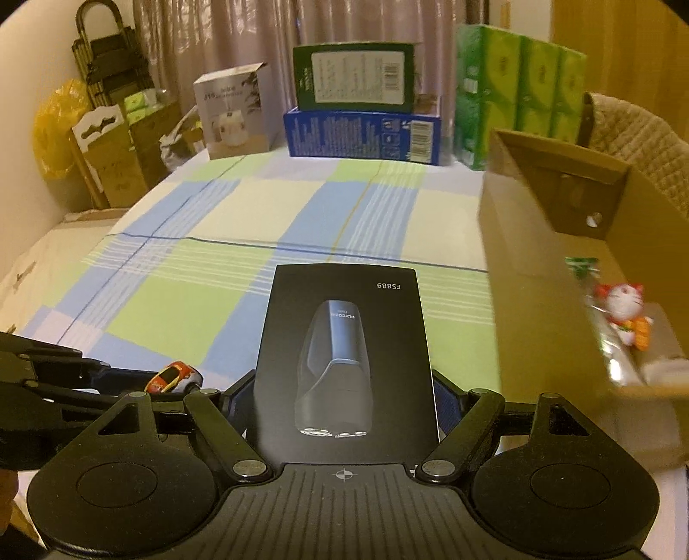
Depth difference? point [271, 259] vs. point [502, 393]. In cm, please. Round it. Don't use digits.
=> fourteen centimetres
Which of these is closer to the viewer: the dark green box @ [353, 76] or point [121, 304]?
=> point [121, 304]
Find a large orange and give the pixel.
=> not visible
